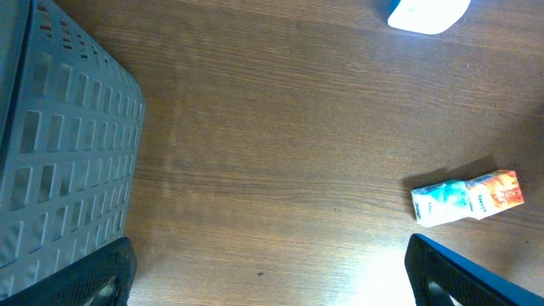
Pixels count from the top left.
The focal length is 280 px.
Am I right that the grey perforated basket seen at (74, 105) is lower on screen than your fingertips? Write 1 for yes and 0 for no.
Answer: 0.
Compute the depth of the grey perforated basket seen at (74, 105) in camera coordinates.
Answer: Approximately 21.6 cm.
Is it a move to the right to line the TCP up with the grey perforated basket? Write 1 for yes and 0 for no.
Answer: 0
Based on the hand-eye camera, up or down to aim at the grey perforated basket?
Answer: Up.
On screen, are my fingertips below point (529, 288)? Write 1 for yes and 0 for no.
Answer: 0.
